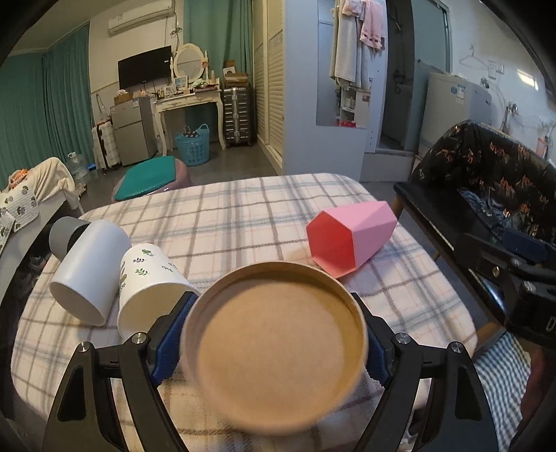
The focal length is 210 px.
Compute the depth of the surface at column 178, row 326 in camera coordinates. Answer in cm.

The camera sees the surface at column 178, row 326 at a depth of 8.3 centimeters.

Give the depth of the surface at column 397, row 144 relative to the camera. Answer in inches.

The surface at column 397, row 144 is at a depth of 67.3 inches.

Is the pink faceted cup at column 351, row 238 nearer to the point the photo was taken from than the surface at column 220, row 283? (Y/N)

N.

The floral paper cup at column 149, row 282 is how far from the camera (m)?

The floral paper cup at column 149, row 282 is at a depth of 0.121 meters.

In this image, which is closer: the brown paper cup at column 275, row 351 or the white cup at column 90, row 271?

Between the white cup at column 90, row 271 and the brown paper cup at column 275, row 351, the nearer to the camera turns out to be the brown paper cup.

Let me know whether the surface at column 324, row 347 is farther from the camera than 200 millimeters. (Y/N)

N.

